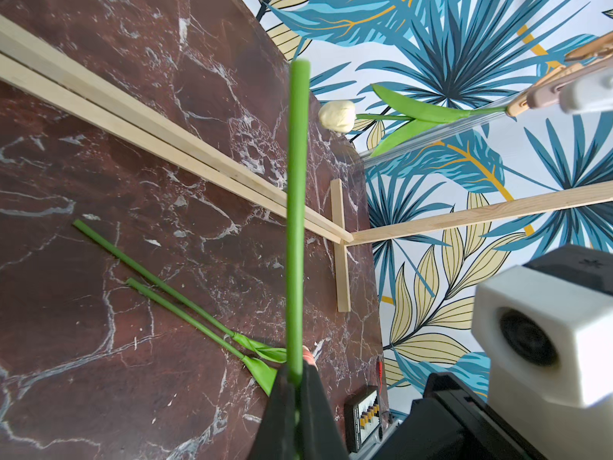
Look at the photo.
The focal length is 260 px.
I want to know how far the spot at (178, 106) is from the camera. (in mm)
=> around 279 millimetres
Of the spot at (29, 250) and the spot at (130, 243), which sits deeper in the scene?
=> the spot at (130, 243)
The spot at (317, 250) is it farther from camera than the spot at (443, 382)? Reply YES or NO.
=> YES
